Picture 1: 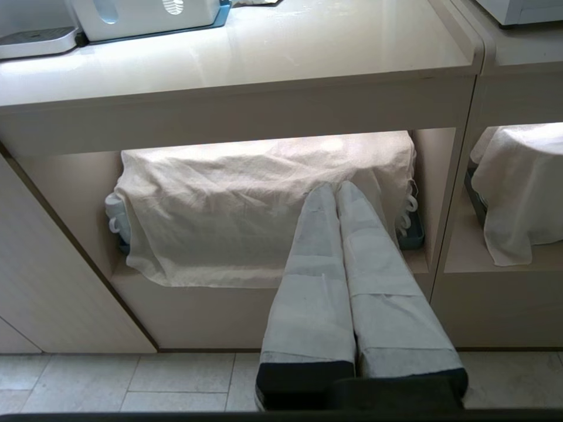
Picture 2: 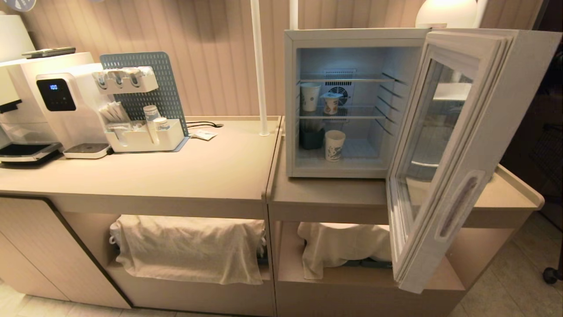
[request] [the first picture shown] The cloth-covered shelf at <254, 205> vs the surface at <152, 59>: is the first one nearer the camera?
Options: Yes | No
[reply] No
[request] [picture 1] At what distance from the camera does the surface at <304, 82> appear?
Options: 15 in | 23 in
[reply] 23 in
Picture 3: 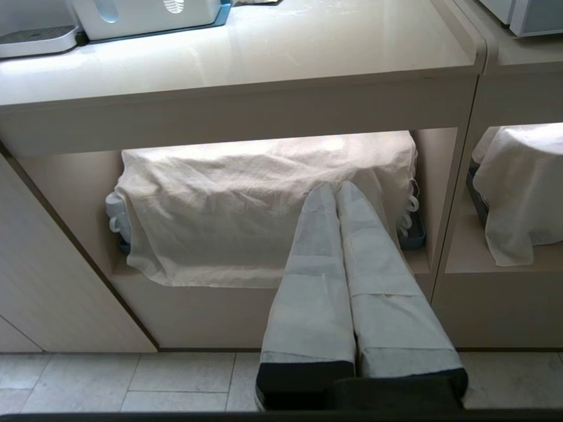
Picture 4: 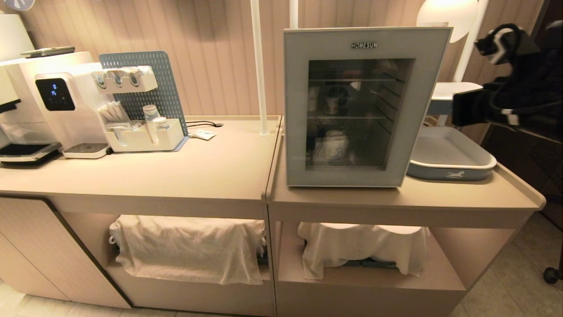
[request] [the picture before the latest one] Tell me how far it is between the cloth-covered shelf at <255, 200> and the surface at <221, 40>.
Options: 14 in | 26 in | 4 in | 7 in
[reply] 14 in
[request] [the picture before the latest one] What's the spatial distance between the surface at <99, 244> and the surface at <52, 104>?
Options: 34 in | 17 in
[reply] 17 in
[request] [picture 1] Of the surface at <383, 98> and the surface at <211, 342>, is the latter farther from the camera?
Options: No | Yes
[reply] Yes
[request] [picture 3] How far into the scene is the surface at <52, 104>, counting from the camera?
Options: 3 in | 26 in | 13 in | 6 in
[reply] 26 in
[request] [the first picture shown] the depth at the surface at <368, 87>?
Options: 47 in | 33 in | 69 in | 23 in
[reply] 23 in
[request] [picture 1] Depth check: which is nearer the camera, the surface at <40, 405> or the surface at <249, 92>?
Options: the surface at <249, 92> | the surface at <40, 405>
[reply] the surface at <249, 92>
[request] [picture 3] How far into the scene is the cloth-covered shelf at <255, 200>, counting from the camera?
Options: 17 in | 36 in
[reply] 36 in
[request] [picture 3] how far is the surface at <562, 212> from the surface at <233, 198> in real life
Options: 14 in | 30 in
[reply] 30 in
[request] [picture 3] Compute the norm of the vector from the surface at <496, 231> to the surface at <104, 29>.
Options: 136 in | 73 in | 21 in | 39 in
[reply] 39 in
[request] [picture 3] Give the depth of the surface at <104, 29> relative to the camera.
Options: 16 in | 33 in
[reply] 33 in
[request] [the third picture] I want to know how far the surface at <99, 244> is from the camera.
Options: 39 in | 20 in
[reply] 39 in
